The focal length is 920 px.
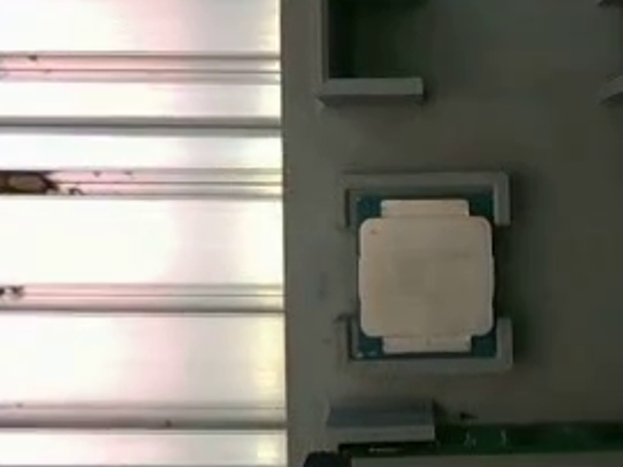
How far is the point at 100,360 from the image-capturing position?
0.328 m

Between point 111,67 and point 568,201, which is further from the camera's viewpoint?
point 111,67

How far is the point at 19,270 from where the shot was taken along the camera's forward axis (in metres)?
0.329

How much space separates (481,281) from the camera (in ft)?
0.953

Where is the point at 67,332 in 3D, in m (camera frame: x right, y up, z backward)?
(-0.081, -0.033, -0.328)

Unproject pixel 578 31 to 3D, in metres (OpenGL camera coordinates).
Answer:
(0.090, 0.068, -0.294)

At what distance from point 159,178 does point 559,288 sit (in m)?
0.141

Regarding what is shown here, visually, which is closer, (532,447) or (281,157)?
(532,447)

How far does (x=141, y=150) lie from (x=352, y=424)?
116mm

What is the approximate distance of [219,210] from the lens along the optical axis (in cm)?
31.9

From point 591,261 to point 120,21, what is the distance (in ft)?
0.592

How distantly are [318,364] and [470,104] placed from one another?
100 millimetres

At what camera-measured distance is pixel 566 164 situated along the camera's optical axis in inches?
11.75

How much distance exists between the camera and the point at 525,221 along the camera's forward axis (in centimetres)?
30.2

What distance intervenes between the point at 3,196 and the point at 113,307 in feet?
0.175

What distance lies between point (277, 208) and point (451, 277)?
0.065m

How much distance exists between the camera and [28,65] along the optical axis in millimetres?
325

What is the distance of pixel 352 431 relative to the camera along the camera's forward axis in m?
0.292

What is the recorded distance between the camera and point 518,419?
12.10 inches

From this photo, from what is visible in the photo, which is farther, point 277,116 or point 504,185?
point 277,116

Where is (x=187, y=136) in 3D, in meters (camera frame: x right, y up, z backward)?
(-0.042, 0.034, -0.319)
